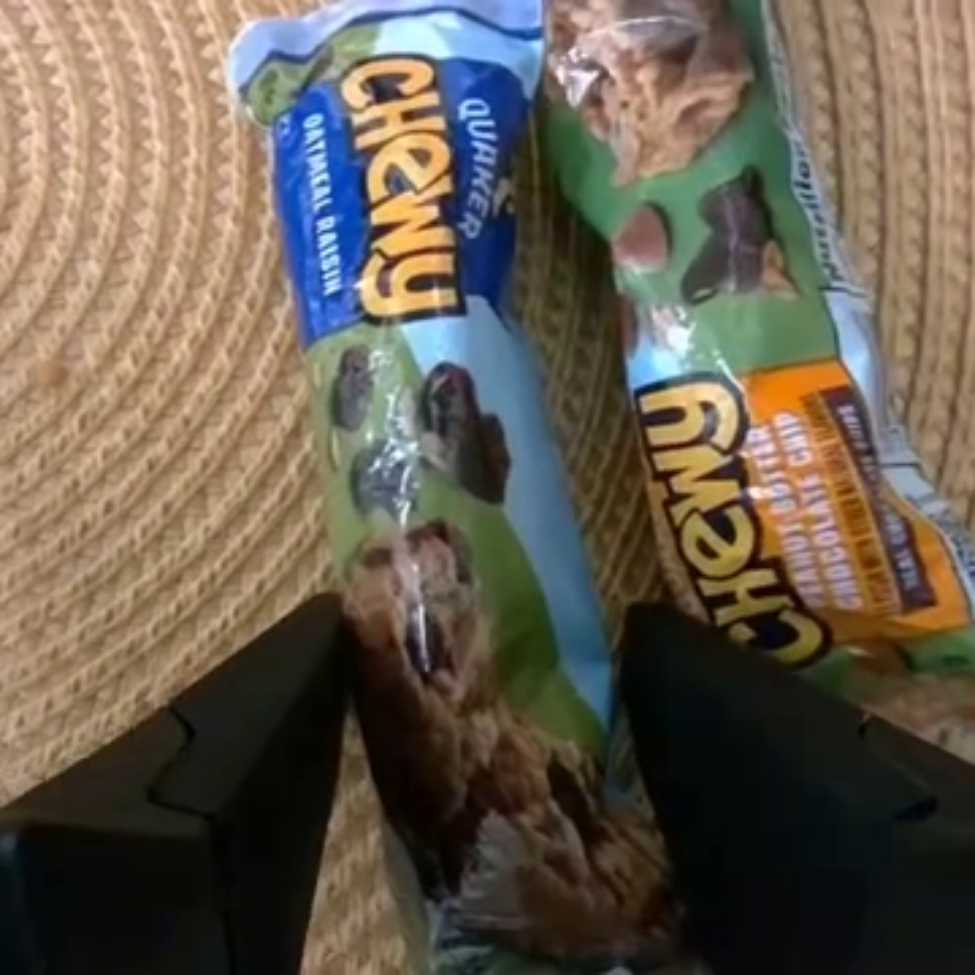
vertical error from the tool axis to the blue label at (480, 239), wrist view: Up 4.9 cm
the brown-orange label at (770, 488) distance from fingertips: 3.7 cm
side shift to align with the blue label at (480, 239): Left 0.4 cm
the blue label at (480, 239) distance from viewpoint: 9.3 cm
